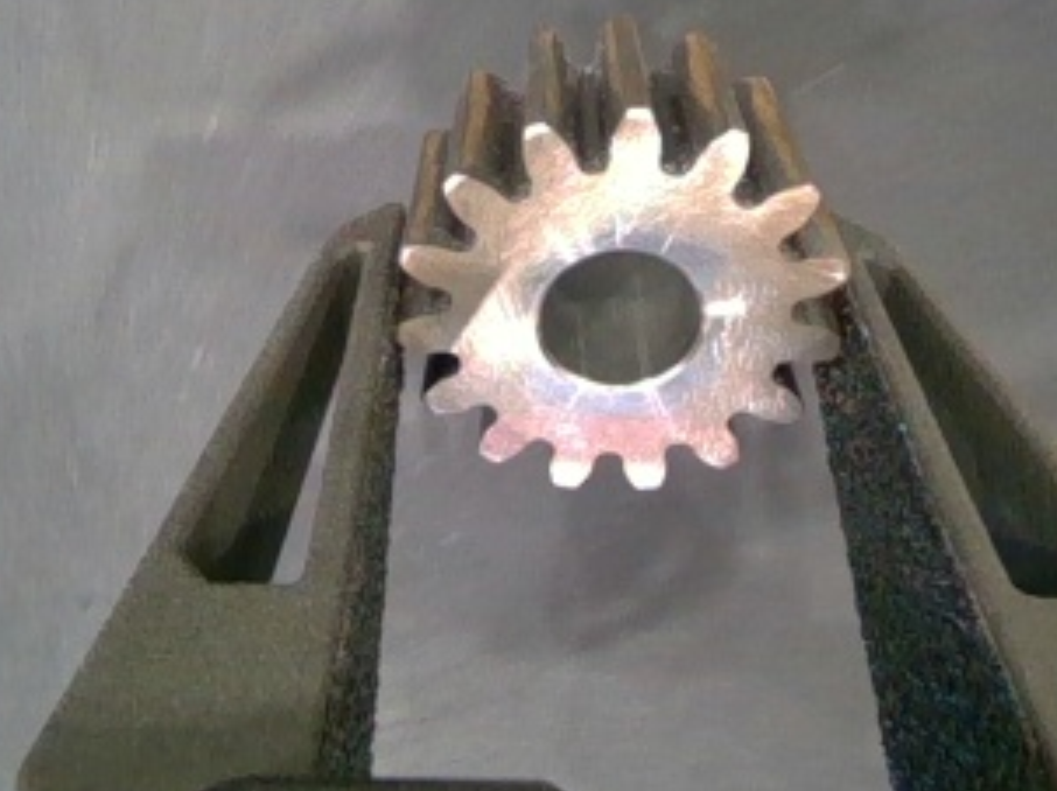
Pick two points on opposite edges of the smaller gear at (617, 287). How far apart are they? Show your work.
True size ≈ 4.5 cm
Opposite edges: (471, 89), (737, 450)
Size in the image = √((737 - 471)² + (450 - 89)²) = 448 px
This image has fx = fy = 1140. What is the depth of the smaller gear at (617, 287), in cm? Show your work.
Distance from the camera = focal length × true size / size in the image = 1140 × 4.5 / 448 = 11.5 cm
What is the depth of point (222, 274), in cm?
15.7
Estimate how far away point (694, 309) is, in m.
0.108
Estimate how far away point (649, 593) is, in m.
0.190
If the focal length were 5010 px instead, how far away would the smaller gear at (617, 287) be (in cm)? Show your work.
Distance from the camera = focal length × true size / size in the image = 5010 × 4.5 / 448 = 50.3 cm
